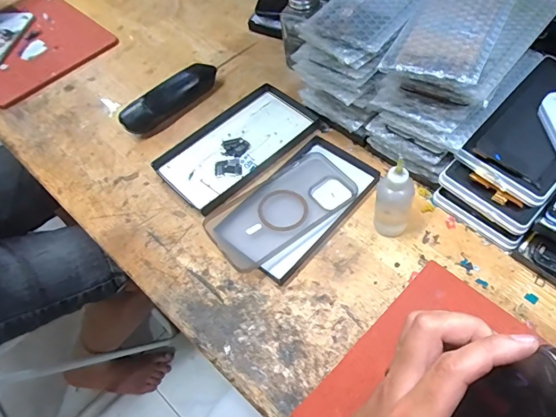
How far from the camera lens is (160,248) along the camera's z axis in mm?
444

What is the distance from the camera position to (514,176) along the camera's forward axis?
36.9 cm

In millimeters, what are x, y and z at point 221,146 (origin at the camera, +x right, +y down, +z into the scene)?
(-69, -76, 507)

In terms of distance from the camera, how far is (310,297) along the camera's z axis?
1.277ft

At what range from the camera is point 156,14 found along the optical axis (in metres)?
0.655

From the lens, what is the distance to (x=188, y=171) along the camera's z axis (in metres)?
0.492

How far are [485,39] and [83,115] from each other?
1.639ft

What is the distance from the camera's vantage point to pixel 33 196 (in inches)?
31.12

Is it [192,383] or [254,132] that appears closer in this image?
[254,132]

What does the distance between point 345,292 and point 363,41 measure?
24.8cm

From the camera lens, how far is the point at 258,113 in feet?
1.744

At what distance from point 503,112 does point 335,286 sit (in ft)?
0.843

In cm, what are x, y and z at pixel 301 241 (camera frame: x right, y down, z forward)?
(2.6, 3.6, 41.5)

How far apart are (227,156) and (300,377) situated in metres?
0.274

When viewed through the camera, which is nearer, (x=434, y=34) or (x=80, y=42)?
(x=434, y=34)

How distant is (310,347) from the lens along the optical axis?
1.183 feet

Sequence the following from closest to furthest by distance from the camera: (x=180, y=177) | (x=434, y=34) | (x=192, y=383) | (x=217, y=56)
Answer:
(x=434, y=34)
(x=180, y=177)
(x=217, y=56)
(x=192, y=383)

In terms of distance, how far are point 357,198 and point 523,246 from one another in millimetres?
176

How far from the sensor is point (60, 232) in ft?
2.313

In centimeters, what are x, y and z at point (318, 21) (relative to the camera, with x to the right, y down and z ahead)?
(4.3, -19.0, 41.3)

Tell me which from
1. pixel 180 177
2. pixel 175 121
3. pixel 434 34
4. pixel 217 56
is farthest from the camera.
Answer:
pixel 217 56

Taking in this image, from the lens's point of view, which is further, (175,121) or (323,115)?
(175,121)

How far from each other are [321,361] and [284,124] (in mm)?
298
